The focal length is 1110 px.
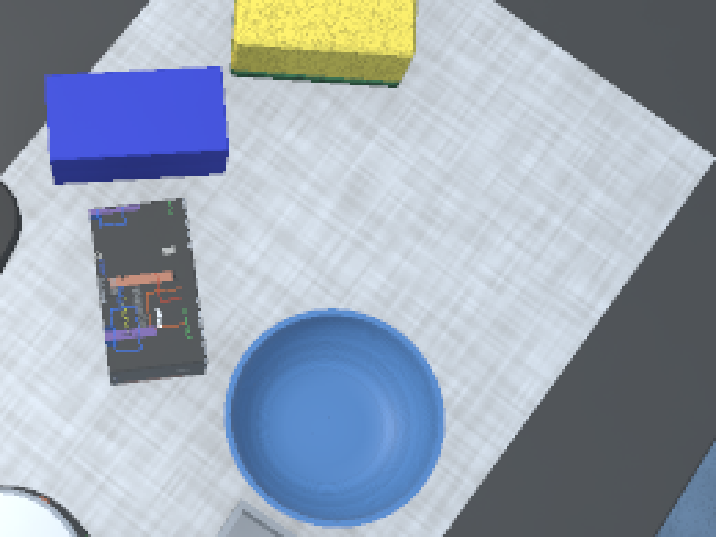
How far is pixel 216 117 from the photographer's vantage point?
0.543 m

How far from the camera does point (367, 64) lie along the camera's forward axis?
57.4 centimetres

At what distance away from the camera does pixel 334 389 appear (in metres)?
0.543

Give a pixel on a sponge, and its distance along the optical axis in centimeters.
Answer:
[323, 12], 56.4 centimeters

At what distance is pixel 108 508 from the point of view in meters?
0.510

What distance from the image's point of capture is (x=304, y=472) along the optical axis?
52.8cm

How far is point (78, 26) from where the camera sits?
1.899ft

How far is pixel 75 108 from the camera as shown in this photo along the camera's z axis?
531 mm

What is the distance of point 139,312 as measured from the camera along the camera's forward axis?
0.510m
